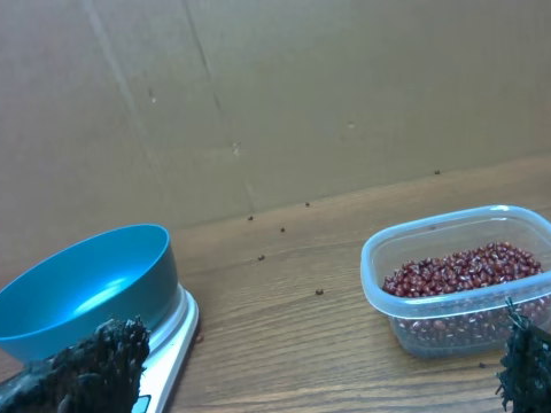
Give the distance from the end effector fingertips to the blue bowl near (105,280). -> It measures 42.4 cm.
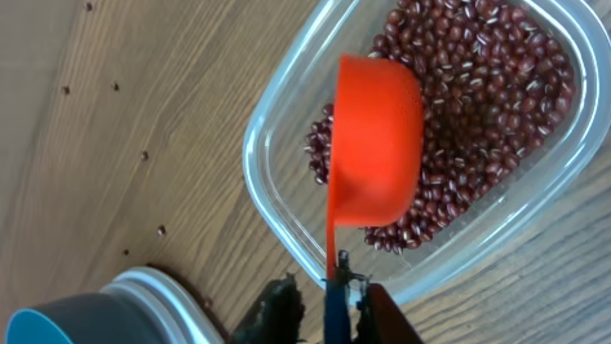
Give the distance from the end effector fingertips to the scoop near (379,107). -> It measures 6.3 cm.
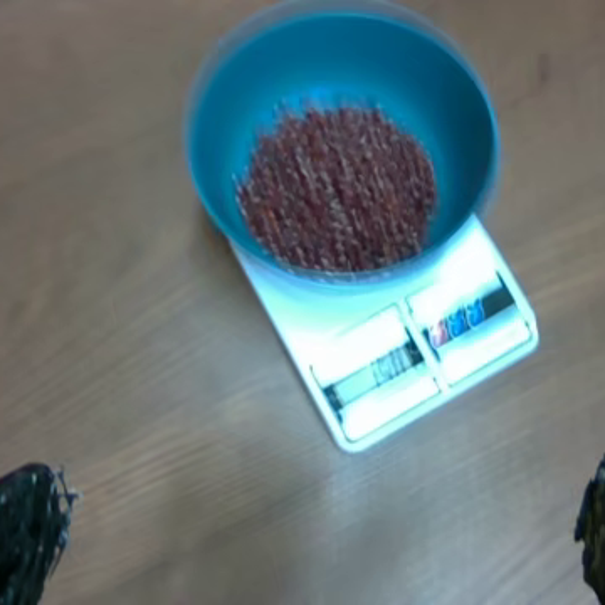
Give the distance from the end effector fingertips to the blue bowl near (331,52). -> It measures 30.3 cm.
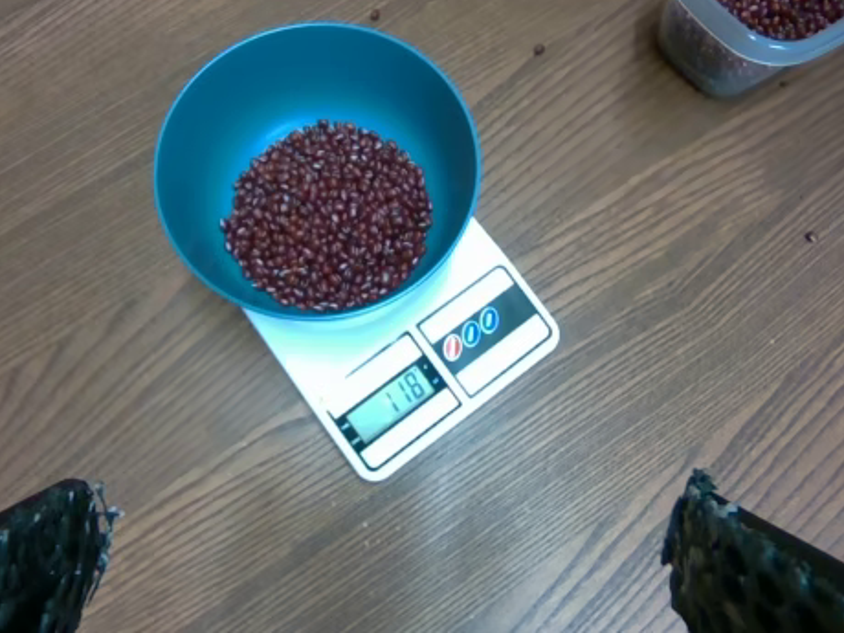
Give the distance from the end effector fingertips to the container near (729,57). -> It measures 40.7 cm.
